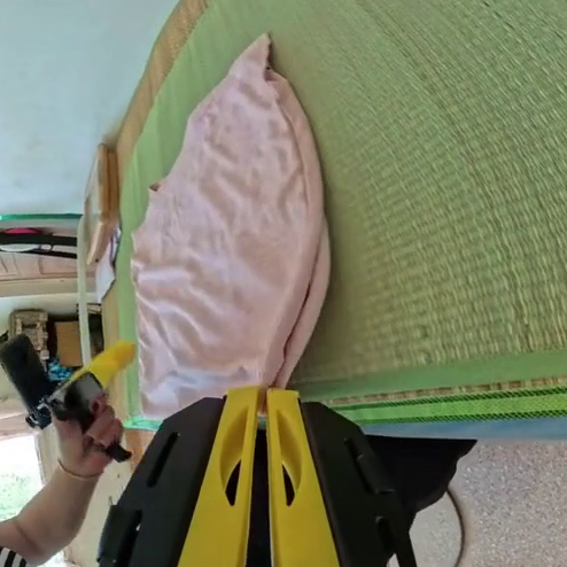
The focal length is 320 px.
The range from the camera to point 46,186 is 1119 millimetres.
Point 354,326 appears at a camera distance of 228 millimetres.
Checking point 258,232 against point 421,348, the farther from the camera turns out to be point 258,232.
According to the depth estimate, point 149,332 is 600 millimetres from the camera.
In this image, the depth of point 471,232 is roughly 170 millimetres.
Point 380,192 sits 226 millimetres from the camera.
